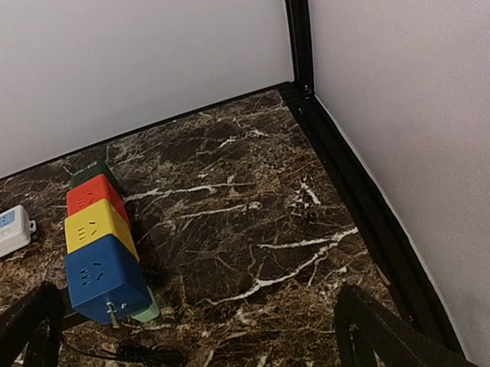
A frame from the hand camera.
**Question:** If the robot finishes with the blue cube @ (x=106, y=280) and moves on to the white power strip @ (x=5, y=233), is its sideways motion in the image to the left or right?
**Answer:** left

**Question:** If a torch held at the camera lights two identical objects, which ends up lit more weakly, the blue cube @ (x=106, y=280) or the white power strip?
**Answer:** the white power strip

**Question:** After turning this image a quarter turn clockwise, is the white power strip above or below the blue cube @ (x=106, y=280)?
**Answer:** above

